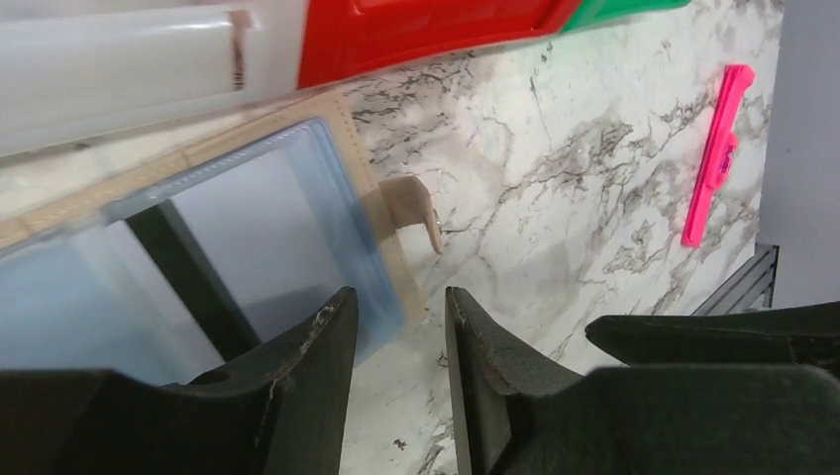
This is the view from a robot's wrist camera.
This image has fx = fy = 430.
**Forward distance along the tool axis, fingertips to the black strip near (158, 227) (m)? Digits only.**
0.007

**Must the jaws be moved left so they line up with the black strip near (158, 227)? Answer yes or no.**
Yes

